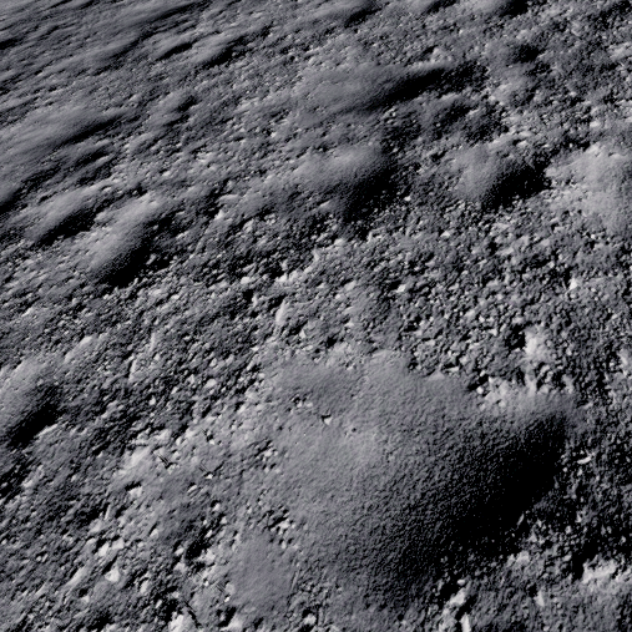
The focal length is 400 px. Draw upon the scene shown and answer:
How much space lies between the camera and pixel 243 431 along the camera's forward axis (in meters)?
2.43

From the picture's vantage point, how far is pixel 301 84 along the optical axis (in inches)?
190

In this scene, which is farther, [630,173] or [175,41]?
[175,41]

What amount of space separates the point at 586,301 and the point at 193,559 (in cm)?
272

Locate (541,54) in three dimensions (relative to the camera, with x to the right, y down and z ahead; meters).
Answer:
(2.50, -2.92, 4.29)

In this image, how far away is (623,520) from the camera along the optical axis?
1.95 metres

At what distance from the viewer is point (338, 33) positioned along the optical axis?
552cm

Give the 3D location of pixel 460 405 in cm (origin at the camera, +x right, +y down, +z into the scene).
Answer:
(81, 49, 233)

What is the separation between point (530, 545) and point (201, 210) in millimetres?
3388

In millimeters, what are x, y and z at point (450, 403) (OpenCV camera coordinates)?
(762, 484, 2345)

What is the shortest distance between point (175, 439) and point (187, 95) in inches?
183

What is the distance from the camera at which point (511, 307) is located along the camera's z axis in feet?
8.61

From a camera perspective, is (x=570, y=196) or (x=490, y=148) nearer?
(x=570, y=196)

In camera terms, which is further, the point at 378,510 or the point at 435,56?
the point at 435,56

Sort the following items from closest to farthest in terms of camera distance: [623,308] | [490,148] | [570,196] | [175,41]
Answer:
[623,308]
[570,196]
[490,148]
[175,41]

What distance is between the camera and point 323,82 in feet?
15.5

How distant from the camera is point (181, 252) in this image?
133 inches

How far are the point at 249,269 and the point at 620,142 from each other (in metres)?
3.27

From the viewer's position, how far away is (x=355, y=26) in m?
5.54

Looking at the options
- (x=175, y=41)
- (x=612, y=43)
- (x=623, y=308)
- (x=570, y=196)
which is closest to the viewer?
(x=623, y=308)

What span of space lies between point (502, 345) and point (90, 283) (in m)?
3.21

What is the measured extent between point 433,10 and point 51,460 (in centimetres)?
686

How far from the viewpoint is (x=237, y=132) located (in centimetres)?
437
